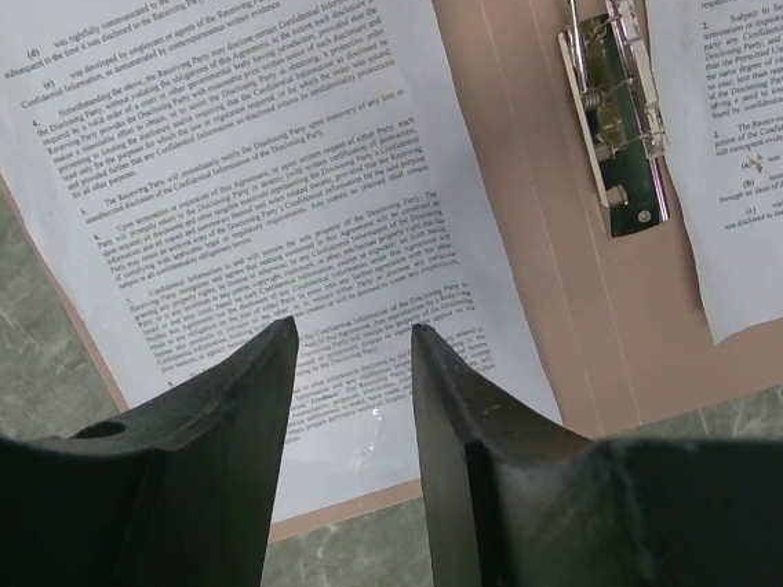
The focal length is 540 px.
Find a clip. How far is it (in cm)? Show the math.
Position in the image: (605, 58)
Edge pixels: (572, 90), (651, 69)
Size in pixels = √((651 − 572)² + (90 − 69)²) = 82 px
Actual size ≈ 3.4 cm
Distance from the camera = focal length × actual size ÷ size in pixels = 540 × 3.4 ÷ 82 = 22.4 cm
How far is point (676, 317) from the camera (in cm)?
26.9
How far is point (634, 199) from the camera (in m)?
0.25
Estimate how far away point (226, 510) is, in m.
0.08
